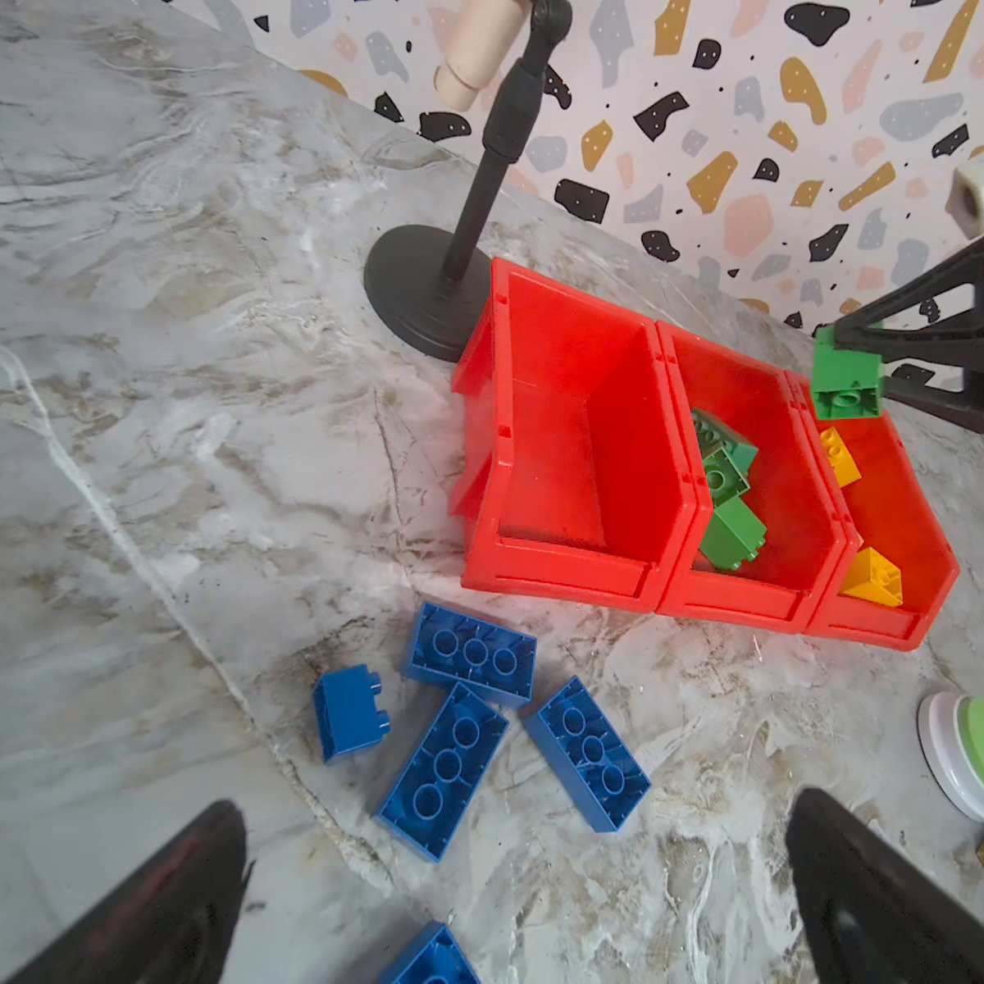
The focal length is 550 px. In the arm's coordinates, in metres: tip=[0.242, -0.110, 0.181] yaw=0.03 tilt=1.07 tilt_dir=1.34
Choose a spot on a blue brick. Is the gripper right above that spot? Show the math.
Blue brick: at (603, 781)
Where the gripper would land: (329, 866)
Offset right in the picture ≈ 0.128 m
Offset up in the picture ≈ 0.034 m
Picture right, in the arm's axes = (cos(yaw), sin(yaw)) = (cos(0.03), sin(0.03)) = (1.000, 0.030)
Picture up, in the arm's axes = (-sin(yaw), cos(yaw)) = (-0.030, 1.000)
Move = offset right × picture right + offset up × picture up = 0.128 × (1.000, 0.030) + 0.034 × (-0.030, 1.000) = (0.127, 0.038) m
New position = tip + move = (0.242, -0.110) + (0.127, 0.038) = (0.369, -0.072) m
Distance to move = √(0.127² + 0.038²) = 0.133 m
Lined up (within 0.02 m)? 0.133 ≥ 0.02, so no
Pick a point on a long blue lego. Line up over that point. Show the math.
Long blue lego: at (423, 951)
Where the gripper would land: (329, 866)
Offset right in the picture ≈ 0.035 m
Offset up in the picture ≈ -0.027 m
Picture right, in the arm's axes = (cos(yaw), sin(yaw)) = (cos(0.03), sin(0.03)) = (1.000, 0.030)
Picture up, in the arm's axes = (-sin(yaw), cos(yaw)) = (-0.030, 1.000)
Move = offset right × picture right + offset up × picture up = 0.035 × (1.000, 0.030) + (-0.027) × (-0.030, 1.000) = (0.036, -0.026) m
New position = tip + move = (0.242, -0.110) + (0.036, -0.026) = (0.278, -0.136) m
Distance to move = √(0.036² + (-0.026)²) = 0.044 m
Lined up before the move (within 0.02 m)? 0.044 ≥ 0.02, so no
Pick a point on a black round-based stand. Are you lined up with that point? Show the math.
Black round-based stand: at (429, 309)
Where the gripper would land: (329, 866)
Offset right in the picture ≈ 0.013 m
Offset up in the picture ≈ 0.304 m
Picture right, in the arm's axes = (cos(yaw), sin(yaw)) = (cos(0.03), sin(0.03)) = (1.000, 0.030)
Picture up, in the arm's axes = (-sin(yaw), cos(yaw)) = (-0.030, 1.000)
Move = offset right × picture right + offset up × picture up = 0.013 × (1.000, 0.030) + 0.304 × (-0.030, 1.000) = (0.004, 0.304) m
New position = tip + move = (0.242, -0.110) + (0.004, 0.304) = (0.246, 0.194) m
Distance to move = √(0.004² + 0.304²) = 0.304 m
Lined up (within 0.02 m)? 0.304 ≥ 0.02, so no
